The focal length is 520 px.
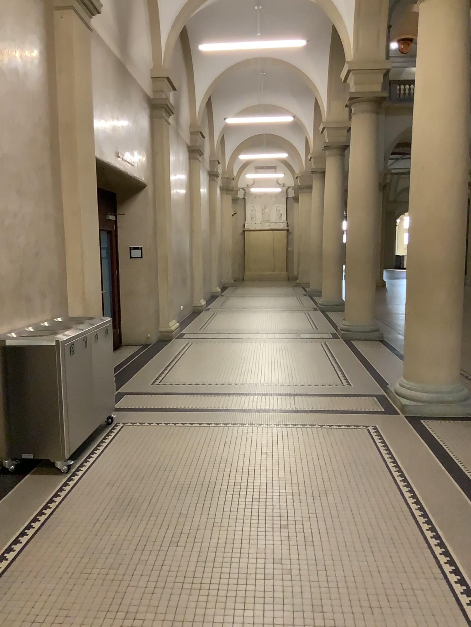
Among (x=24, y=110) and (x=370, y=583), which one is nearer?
(x=370, y=583)

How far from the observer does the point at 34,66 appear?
173 inches

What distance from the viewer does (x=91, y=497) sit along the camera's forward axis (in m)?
3.41

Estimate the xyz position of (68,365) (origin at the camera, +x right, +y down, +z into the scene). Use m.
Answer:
(-1.23, 0.43, 3.86)

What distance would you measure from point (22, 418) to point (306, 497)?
212cm

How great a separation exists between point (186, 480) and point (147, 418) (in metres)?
1.41

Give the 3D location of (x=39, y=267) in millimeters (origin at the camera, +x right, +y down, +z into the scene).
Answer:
(-1718, -349, 4586)

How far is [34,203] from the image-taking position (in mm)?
4469

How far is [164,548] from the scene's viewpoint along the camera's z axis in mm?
2820

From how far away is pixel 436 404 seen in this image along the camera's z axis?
16.0 feet

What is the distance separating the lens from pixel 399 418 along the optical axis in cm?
480

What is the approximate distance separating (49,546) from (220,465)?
54.4 inches

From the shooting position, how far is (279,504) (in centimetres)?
328

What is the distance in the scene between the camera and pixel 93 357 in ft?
14.8

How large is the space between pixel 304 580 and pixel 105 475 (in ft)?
5.71

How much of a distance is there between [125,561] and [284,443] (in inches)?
73.9

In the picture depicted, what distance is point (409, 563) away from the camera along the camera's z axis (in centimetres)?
266

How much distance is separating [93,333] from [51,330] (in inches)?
14.4

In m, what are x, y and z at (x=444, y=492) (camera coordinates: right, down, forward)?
(1.36, 1.21, 3.39)
